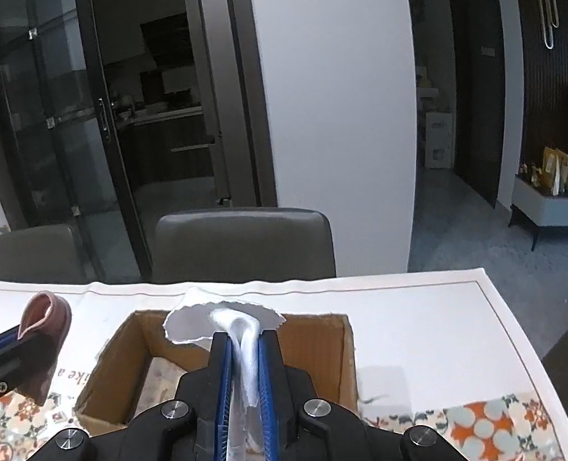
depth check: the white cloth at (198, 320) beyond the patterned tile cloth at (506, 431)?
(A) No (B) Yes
(A) No

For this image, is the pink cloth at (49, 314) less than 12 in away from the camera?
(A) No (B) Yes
(B) Yes

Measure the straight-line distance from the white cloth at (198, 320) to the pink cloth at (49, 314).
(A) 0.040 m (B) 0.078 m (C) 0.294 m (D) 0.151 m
(B) 0.078 m

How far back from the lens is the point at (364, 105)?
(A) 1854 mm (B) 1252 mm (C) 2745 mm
(B) 1252 mm

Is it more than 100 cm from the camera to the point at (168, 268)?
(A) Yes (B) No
(B) No

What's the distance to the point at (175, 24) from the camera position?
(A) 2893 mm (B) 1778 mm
(A) 2893 mm

